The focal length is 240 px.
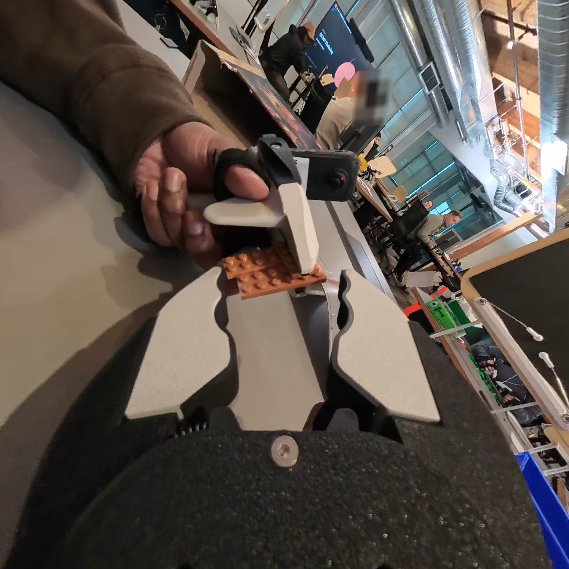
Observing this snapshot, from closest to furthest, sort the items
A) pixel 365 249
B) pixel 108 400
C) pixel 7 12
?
pixel 108 400, pixel 7 12, pixel 365 249

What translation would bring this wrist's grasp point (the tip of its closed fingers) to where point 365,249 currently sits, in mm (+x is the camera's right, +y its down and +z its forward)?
(241, -95, 563)

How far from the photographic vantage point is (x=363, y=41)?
4.234 m

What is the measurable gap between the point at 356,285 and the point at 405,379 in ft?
0.163

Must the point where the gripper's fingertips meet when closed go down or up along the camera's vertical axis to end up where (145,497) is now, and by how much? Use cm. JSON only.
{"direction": "down", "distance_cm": 4.7}

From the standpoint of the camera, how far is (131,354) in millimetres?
75

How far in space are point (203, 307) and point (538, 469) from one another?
1.606ft

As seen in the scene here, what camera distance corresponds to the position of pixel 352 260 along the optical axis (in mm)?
567

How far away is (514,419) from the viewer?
1477mm

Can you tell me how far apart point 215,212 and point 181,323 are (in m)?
0.072

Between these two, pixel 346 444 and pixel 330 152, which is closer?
pixel 346 444

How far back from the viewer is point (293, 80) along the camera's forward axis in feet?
13.672

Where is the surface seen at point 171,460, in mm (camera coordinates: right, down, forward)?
(-23, 35, 48)

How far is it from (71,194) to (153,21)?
177.5 cm

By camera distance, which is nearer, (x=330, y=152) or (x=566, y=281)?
(x=330, y=152)

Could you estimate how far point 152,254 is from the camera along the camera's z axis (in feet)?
0.661

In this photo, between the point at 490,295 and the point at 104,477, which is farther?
the point at 490,295

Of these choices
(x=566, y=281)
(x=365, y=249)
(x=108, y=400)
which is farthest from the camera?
(x=365, y=249)

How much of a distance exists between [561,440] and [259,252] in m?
1.859

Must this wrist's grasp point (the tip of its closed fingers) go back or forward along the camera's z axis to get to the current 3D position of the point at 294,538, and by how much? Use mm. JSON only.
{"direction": "back", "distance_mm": 105}

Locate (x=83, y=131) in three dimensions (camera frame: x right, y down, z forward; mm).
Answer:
(-170, -129, 202)

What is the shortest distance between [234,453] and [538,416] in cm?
244.9

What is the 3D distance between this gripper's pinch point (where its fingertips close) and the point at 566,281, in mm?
534

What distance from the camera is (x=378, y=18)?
15.889 ft

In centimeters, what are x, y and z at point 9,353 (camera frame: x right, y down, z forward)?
(-13.5, 3.4, 11.7)

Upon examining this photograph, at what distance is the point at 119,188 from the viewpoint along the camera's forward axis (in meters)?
0.214

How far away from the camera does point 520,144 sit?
4743mm
